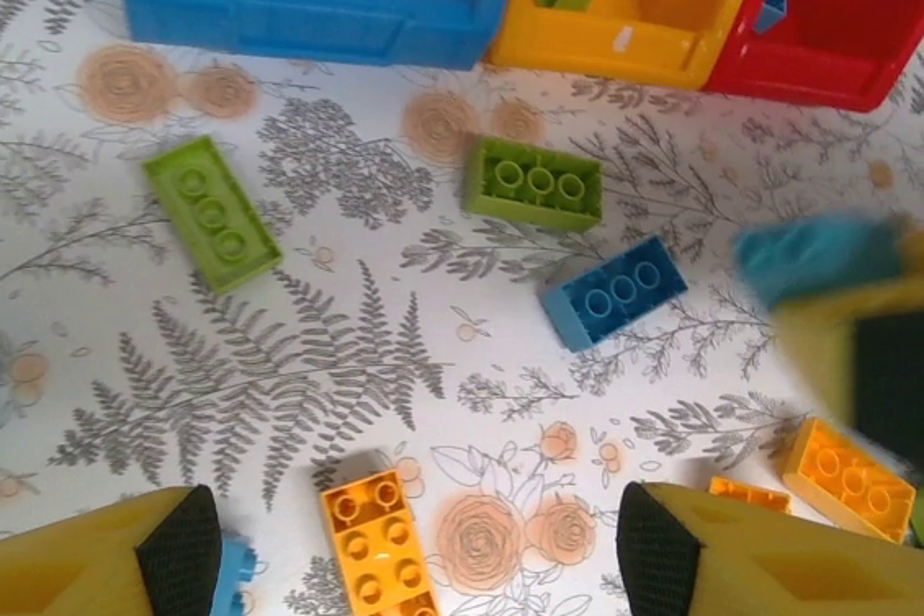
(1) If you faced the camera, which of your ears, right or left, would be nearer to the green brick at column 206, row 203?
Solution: right
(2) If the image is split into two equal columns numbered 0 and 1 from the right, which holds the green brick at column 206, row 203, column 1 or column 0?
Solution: column 1
